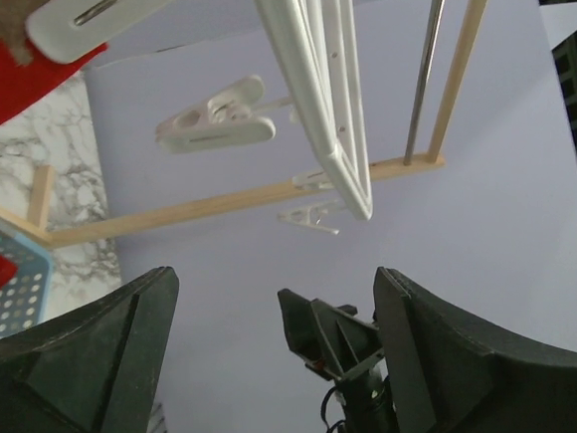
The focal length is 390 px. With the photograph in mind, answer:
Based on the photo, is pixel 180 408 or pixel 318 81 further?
pixel 180 408

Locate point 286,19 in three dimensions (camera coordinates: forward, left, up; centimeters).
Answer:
(16.1, 0.1, 8.1)

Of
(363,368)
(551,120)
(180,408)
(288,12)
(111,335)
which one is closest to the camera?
(111,335)

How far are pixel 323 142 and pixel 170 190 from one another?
0.684 m

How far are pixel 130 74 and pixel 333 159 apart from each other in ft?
2.571

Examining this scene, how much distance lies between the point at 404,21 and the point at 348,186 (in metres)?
0.690

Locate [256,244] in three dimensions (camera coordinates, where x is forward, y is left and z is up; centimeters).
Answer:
(82.2, 6.8, -5.9)

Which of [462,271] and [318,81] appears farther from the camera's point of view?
[462,271]

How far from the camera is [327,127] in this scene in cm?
21.2

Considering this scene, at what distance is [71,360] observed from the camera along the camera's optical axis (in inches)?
2.99

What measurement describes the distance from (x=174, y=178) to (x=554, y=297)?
31.91 inches

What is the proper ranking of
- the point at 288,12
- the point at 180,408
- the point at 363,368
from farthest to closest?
the point at 180,408, the point at 363,368, the point at 288,12

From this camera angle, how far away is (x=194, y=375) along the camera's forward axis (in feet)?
2.730

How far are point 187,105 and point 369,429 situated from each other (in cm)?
70.4

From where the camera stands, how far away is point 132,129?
2.807 ft

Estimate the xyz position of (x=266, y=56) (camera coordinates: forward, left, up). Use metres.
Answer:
(0.829, 0.047, 0.337)

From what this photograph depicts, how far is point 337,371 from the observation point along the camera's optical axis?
38.7 centimetres

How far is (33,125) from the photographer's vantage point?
0.637 meters

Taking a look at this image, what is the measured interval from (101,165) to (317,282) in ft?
1.756

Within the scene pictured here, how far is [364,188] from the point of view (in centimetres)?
28.6

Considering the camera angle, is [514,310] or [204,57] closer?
[514,310]

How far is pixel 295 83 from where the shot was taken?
0.612 feet

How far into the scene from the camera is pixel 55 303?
1.974ft
